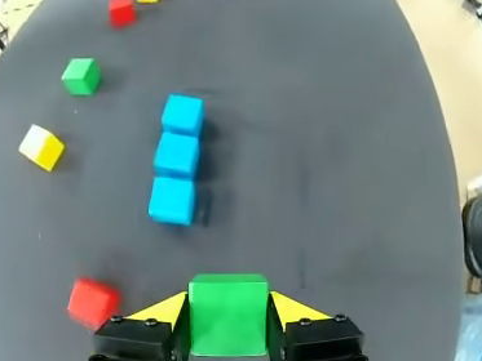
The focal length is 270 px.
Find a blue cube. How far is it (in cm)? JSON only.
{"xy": [173, 194], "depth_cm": 20.2}
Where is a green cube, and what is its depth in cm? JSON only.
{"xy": [82, 76], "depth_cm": 22.6}
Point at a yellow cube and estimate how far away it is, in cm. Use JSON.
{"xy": [41, 147], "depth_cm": 20.2}
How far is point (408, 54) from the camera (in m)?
0.32
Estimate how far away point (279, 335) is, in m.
0.08
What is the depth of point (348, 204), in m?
0.24
